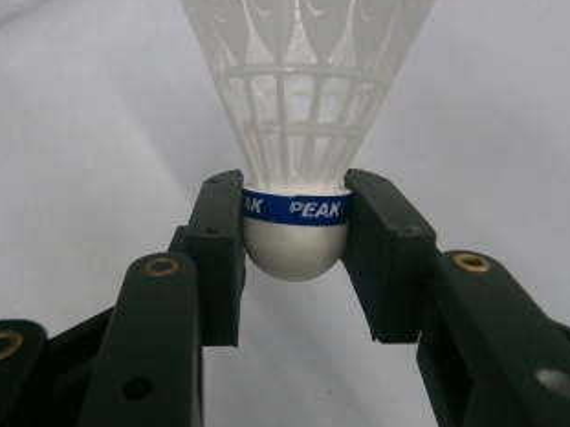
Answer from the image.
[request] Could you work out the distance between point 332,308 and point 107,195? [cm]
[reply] I get 10.8 cm.
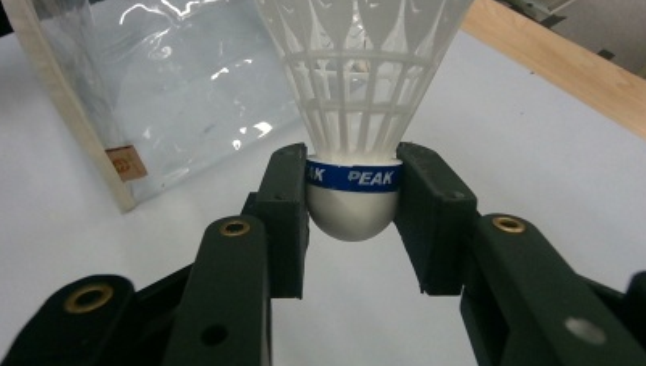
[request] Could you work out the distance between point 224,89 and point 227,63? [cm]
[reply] I get 3.9 cm.
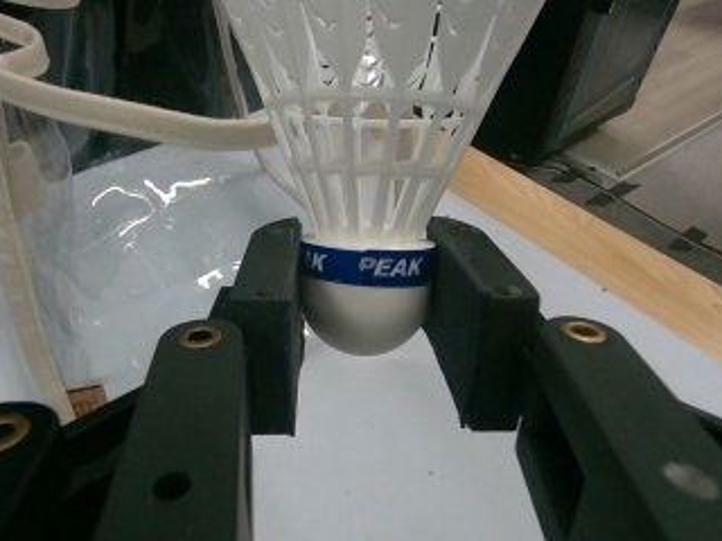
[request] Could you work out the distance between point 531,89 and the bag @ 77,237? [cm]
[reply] I get 142.3 cm.
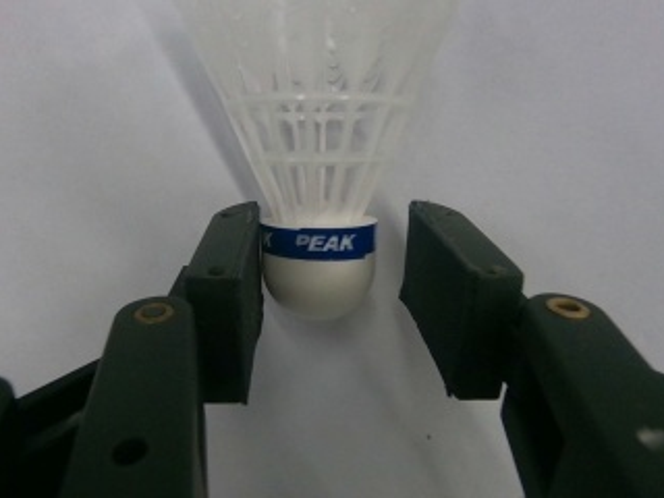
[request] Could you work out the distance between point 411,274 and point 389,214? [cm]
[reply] I get 2.3 cm.
